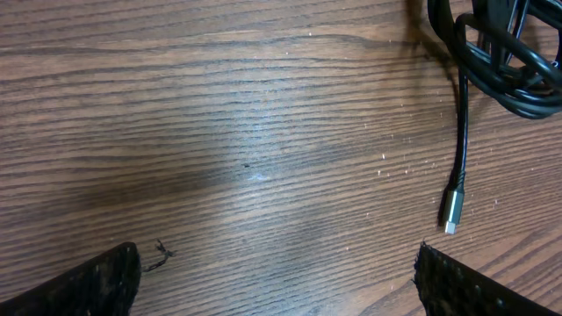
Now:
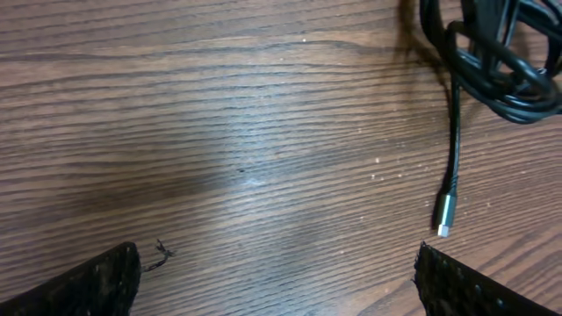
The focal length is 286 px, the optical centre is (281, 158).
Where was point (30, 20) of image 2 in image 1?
[35, 14]
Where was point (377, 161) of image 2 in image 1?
[383, 156]
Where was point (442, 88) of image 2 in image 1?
[449, 83]
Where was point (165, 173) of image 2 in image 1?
[170, 168]
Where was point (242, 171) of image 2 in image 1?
[247, 166]
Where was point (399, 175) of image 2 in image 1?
[406, 172]
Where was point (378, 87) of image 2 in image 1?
[384, 82]
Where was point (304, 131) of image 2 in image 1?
[309, 126]
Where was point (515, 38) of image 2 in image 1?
[525, 31]
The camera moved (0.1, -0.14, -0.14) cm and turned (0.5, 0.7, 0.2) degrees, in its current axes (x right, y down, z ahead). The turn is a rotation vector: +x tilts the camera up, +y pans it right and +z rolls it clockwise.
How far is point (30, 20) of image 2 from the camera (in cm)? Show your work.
Same point in image 1: (35, 14)
Lens distortion: small
Corrected for the turn = (35, 14) rotated by (-0.5, -0.7, -0.2) degrees = (29, 16)
Shift in y = 16 − 20 = -4 px, too small to triangulate
Estimated depth ≈ 13.6 cm
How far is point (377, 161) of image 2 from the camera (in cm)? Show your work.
Same point in image 1: (383, 156)
Lens distortion: small
Corrected for the turn = (383, 156) rotated by (-0.5, -0.7, -0.2) degrees = (379, 158)
Shift in y = 158 − 161 = -3 px, too small to triangulate
Estimated depth ≈ 18.3 cm
